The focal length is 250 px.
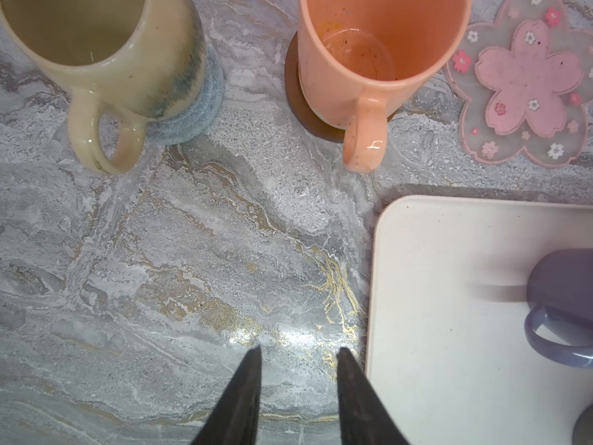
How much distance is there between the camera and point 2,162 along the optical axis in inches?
9.01

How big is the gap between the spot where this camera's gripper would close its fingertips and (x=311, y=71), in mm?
148

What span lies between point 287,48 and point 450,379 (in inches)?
12.90

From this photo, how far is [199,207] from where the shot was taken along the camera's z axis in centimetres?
23.3

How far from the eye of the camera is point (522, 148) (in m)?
0.228

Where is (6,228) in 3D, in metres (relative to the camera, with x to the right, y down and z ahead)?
(-0.266, 0.005, 0.232)

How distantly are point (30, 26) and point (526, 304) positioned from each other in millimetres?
421

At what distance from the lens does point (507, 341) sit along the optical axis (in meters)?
0.239

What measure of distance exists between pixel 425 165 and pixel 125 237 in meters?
0.286

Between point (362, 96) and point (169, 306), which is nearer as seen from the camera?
point (362, 96)

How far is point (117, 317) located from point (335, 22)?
0.311m

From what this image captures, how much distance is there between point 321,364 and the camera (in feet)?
0.792

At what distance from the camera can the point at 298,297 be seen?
0.781ft

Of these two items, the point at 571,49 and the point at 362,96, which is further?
the point at 571,49

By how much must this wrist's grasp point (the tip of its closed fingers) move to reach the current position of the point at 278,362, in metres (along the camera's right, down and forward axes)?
(-0.018, 0.075, 0.146)

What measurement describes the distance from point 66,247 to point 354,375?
27.9 centimetres

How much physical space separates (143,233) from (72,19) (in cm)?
15.2

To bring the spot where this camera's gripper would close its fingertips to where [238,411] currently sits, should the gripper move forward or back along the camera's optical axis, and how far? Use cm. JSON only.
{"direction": "back", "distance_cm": 3.0}

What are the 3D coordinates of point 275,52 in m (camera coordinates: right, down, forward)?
(-0.019, -0.145, 0.226)

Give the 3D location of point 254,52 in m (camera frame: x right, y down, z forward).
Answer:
(-0.038, -0.144, 0.225)

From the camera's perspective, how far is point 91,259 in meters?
0.235

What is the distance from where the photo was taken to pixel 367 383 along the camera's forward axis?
0.244 feet

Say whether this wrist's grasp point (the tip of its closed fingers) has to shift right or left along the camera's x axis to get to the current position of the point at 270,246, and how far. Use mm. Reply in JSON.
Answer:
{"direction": "left", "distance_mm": 24}

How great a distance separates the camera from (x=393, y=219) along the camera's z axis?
231 millimetres

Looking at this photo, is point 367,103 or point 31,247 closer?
point 367,103
